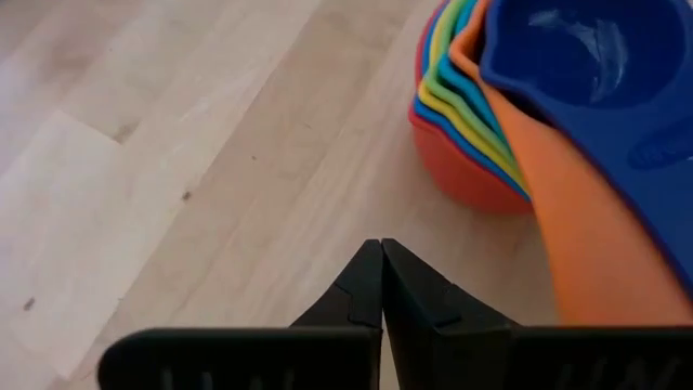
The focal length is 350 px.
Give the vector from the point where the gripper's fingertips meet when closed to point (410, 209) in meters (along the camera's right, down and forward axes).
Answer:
(0.017, -0.014, 0.047)

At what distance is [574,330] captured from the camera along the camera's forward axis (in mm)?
35

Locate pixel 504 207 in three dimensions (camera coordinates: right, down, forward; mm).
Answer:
(62, 4, 140)

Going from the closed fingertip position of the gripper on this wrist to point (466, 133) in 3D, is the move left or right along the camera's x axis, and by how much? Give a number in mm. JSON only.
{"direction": "right", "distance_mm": 24}

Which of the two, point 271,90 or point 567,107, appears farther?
point 271,90

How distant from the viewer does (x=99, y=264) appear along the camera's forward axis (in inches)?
6.28

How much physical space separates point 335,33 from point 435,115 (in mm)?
103

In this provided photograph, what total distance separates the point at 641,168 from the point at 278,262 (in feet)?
0.423

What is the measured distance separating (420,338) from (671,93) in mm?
90

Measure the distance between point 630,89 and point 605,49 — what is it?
0.053 feet

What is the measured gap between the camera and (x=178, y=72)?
0.183m

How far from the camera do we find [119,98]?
18.1cm

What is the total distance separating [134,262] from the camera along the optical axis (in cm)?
15.9

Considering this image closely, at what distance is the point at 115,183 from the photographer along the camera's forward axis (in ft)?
0.555

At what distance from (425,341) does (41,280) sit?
0.184 meters

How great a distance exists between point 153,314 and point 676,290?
0.179 m

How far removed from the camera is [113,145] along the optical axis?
0.174m

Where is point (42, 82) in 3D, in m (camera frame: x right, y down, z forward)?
(-0.165, -0.062, 0.187)

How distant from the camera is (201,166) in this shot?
16.8 centimetres

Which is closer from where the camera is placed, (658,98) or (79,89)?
(658,98)

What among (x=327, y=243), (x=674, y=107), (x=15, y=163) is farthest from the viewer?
(x=15, y=163)

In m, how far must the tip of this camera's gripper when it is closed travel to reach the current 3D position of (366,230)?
0.046

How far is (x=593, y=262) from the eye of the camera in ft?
0.272

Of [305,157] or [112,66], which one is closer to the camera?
[305,157]

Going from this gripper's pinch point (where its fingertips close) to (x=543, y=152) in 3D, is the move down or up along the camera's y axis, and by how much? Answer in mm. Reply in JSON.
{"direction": "up", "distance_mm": 31}

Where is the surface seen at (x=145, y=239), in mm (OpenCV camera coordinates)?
(-94, 19, 161)

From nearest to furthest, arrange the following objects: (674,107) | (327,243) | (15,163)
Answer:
(674,107), (327,243), (15,163)
